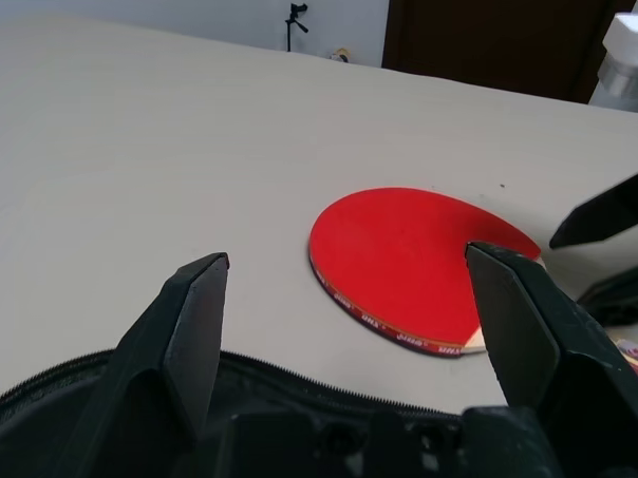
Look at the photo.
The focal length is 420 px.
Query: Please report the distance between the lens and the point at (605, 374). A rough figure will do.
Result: Roughly 7 centimeters
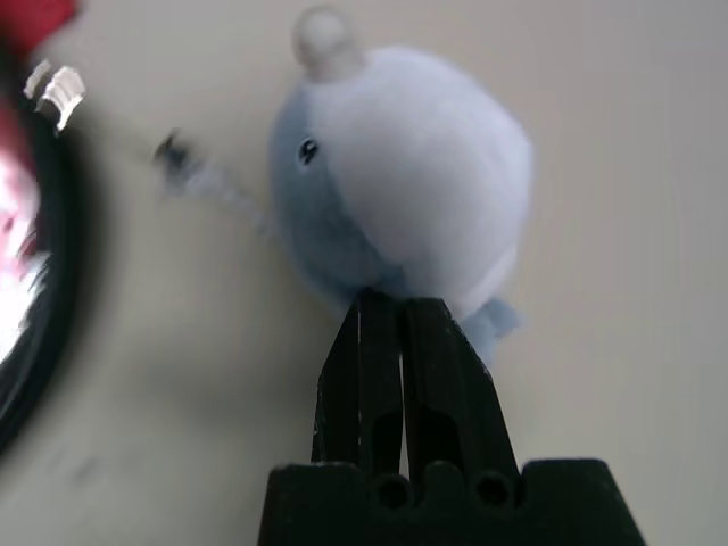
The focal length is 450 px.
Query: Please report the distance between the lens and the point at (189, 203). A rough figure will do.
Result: Roughly 12 centimeters
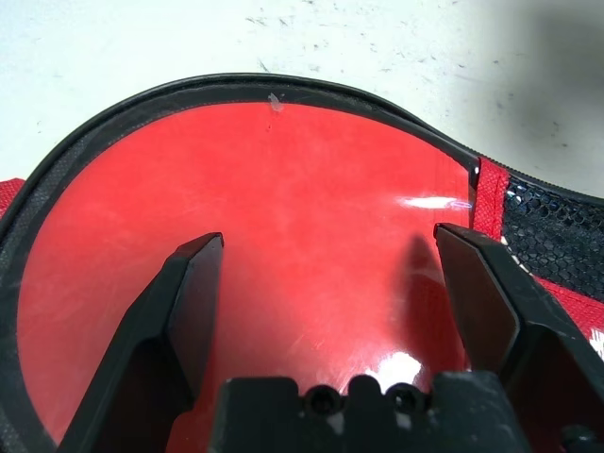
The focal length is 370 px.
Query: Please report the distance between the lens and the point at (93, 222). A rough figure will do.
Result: Roughly 9 centimeters
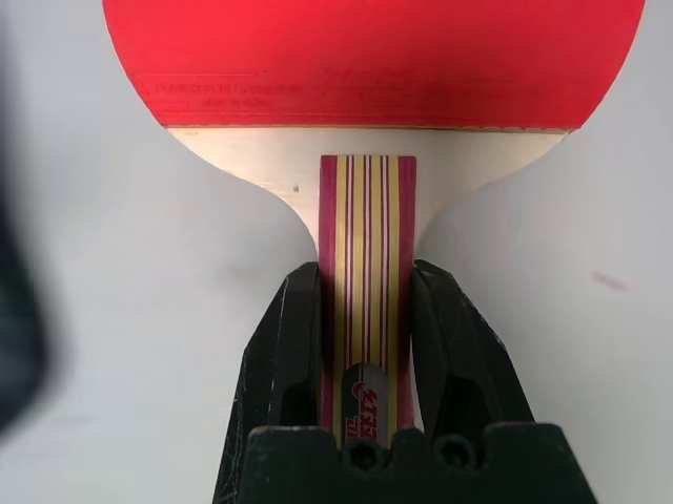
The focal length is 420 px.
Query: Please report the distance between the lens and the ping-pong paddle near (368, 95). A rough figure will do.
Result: Roughly 11 centimeters
